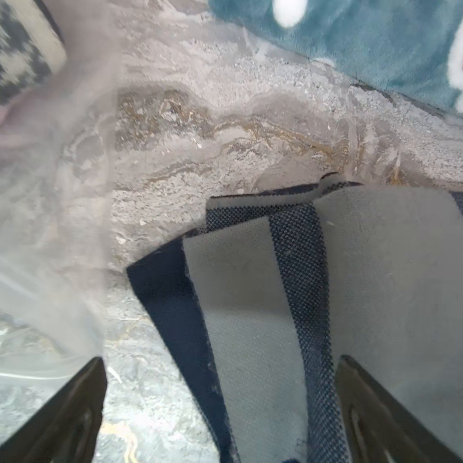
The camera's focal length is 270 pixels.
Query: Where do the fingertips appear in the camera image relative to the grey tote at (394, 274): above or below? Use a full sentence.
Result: In the camera image, the fingertips are below the grey tote at (394, 274).
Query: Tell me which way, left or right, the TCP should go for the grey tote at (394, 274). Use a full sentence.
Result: The grey tote at (394, 274) is positioned to the gripper's right.
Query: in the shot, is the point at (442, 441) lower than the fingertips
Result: Yes.
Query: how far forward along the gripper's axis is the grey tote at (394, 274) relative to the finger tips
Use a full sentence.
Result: The along-axis distance from the fingertips to the grey tote at (394, 274) works out to 5.5 cm.
